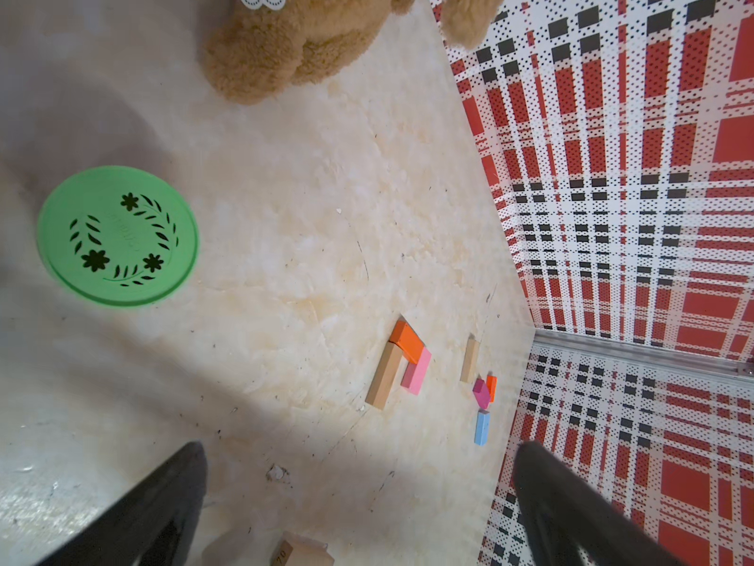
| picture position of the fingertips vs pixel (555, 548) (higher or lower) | Higher |
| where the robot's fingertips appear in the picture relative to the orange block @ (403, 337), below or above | Below |
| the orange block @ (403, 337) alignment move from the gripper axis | Right by 5.8 cm; down by 16.2 cm |
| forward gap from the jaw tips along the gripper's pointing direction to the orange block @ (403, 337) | 27.7 cm |
